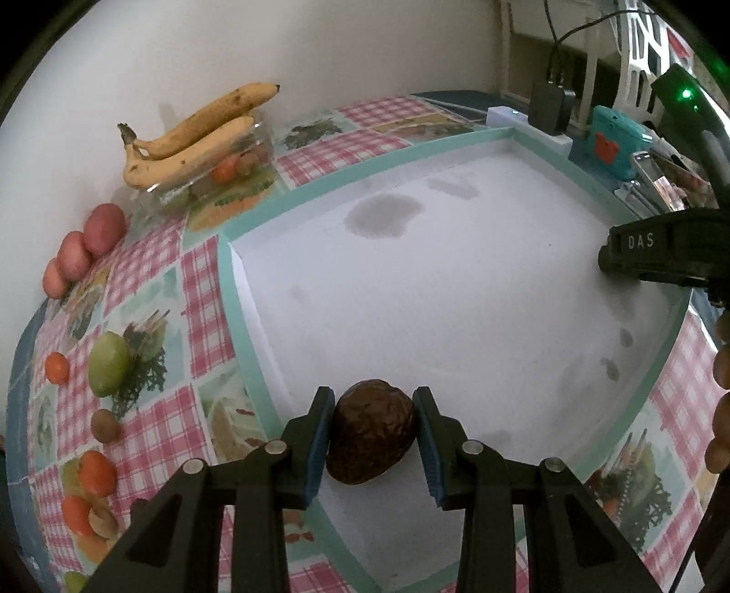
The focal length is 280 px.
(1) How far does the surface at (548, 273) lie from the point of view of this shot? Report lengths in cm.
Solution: The surface at (548, 273) sits about 15.6 centimeters away.
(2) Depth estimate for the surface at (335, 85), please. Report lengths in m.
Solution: About 0.336 meters from the camera.
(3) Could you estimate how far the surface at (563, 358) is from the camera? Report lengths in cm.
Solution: That's 12.8 centimeters.
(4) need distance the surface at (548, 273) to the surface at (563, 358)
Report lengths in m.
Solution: Around 0.059 meters.
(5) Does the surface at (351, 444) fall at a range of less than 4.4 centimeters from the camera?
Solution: No.
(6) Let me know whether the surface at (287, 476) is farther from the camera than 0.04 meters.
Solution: Yes.
